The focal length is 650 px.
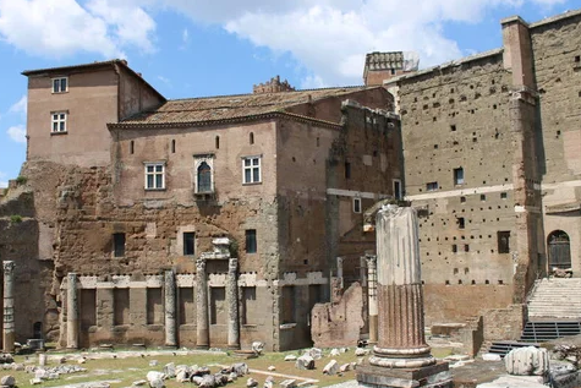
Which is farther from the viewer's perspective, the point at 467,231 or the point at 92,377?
the point at 467,231

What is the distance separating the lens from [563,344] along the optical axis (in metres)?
13.5

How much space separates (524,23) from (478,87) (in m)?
3.32

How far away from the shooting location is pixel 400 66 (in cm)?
5369

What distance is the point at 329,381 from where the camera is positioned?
1872cm

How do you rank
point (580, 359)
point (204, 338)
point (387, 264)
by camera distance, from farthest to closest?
point (204, 338)
point (580, 359)
point (387, 264)

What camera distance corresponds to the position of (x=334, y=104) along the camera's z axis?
31.3 metres

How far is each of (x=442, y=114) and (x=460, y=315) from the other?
970cm

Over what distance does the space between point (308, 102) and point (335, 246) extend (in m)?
6.73

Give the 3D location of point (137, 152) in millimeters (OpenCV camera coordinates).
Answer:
(-7096, -1932, 29824)

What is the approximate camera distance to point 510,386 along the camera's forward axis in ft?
30.8

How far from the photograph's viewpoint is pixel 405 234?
36.5 ft

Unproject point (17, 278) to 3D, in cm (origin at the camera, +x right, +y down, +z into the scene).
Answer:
(-1241, 384, 2885)

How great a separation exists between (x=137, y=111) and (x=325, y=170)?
991cm

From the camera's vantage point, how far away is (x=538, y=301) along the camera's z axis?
2652 centimetres

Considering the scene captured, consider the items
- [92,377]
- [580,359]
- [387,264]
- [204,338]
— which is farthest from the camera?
[204,338]

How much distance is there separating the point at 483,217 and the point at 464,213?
1.02 meters

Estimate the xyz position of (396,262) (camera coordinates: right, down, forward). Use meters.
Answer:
(1.80, 1.16, 11.05)

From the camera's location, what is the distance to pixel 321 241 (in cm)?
2952

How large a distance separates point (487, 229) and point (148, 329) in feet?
52.6

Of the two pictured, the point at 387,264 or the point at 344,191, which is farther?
the point at 344,191

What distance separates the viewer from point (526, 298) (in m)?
27.4

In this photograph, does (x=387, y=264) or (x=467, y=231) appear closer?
(x=387, y=264)
